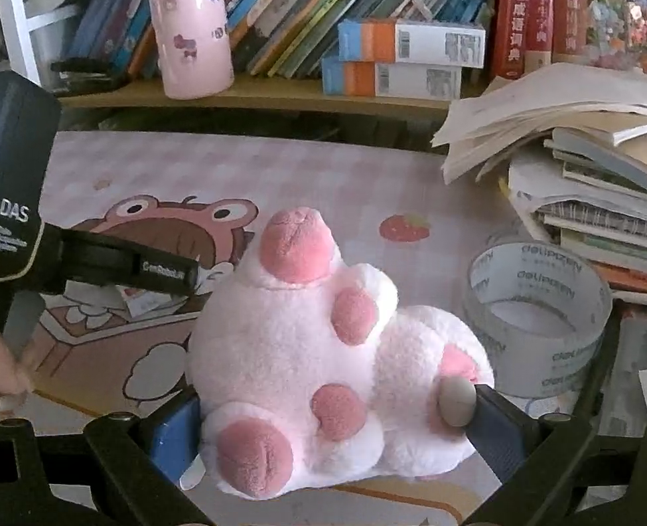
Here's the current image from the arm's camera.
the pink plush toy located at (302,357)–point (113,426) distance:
5 centimeters.
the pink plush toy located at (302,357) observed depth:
12 centimeters.
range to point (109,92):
63 centimeters.
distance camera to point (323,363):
12 centimeters.
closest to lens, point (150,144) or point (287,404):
Point (287,404).
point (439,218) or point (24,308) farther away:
Point (439,218).
